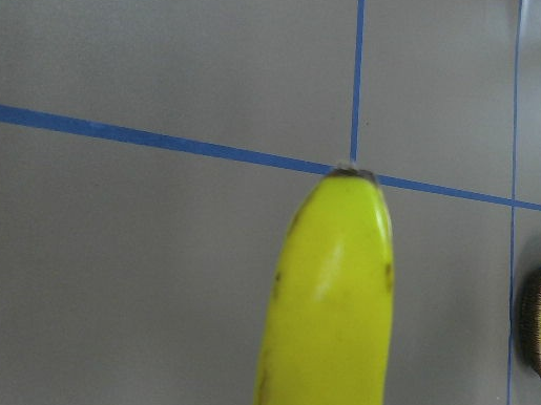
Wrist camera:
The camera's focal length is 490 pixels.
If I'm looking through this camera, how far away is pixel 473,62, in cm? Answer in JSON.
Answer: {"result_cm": 67.8}
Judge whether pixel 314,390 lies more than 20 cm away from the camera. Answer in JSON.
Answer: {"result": false}
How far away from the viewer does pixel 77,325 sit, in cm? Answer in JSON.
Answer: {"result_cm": 31.4}
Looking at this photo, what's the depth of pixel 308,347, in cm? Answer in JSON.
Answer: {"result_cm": 12.2}
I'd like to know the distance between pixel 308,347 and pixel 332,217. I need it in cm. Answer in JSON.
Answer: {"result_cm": 3.4}
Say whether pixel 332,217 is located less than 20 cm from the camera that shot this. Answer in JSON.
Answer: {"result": true}
